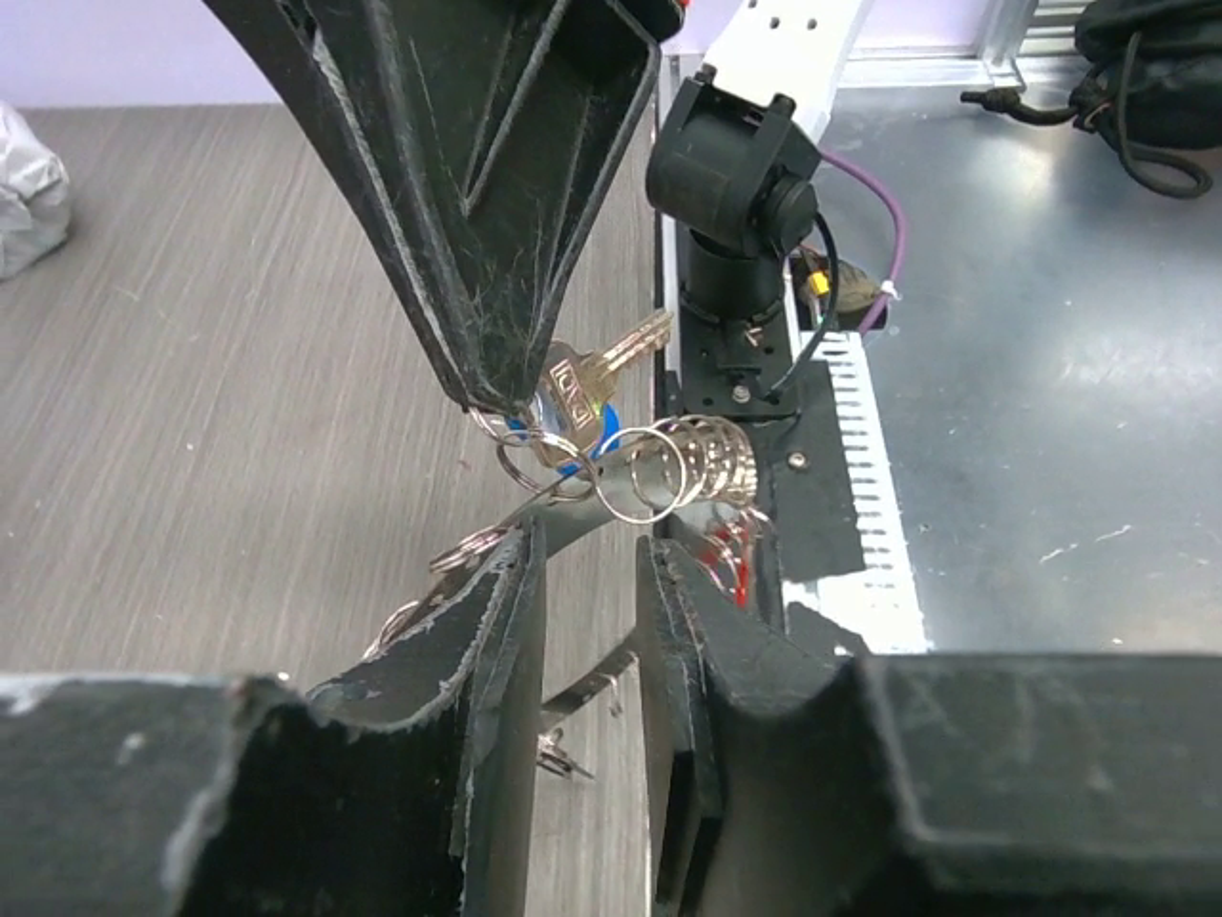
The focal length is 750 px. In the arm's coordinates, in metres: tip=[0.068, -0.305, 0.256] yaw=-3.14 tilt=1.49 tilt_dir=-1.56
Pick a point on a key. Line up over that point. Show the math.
Key: pixel (579, 381)
Where the gripper would land: (639, 801)
Gap right in the picture ≈ -0.003 m
Gap up in the picture ≈ 0.038 m
Picture right, in the arm's axes = (cos(yaw), sin(yaw)) = (cos(-3.14), sin(-3.14)) = (-1.000, -0.002)
Picture up, in the arm's axes = (-sin(yaw), cos(yaw)) = (0.002, -1.000)
Move = gap right * picture right + gap up * picture up = -0.003 * (-1.000, -0.002) + 0.038 * (0.002, -1.000) = (0.003, -0.038) m
Target = tip + move = (0.068, -0.305) + (0.003, -0.038) = (0.071, -0.343) m
Length of the move = sqrt(0.003^2 + (-0.038)^2) = 0.038 m
Lined up to begin with (within 0.02 m)? 0.038 >= 0.02, so no
